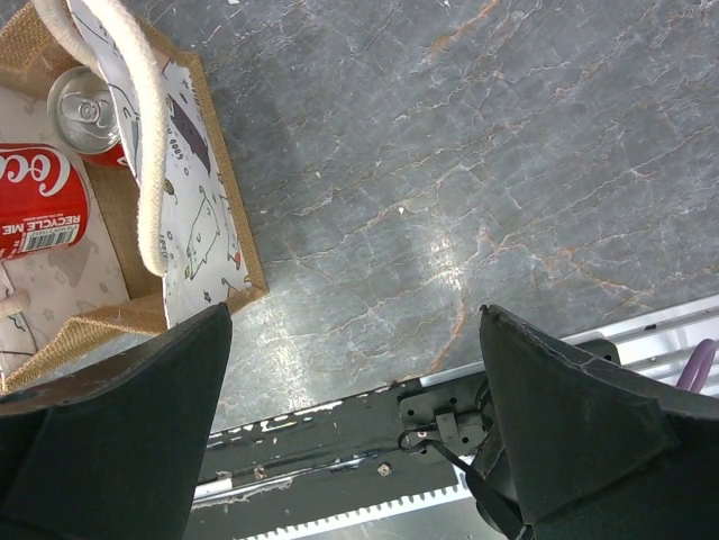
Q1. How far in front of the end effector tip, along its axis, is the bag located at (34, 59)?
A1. 18.3 centimetres

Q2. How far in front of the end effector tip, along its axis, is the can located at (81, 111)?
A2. 17.2 centimetres

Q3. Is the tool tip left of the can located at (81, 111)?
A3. no

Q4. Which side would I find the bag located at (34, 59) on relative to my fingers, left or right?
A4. left

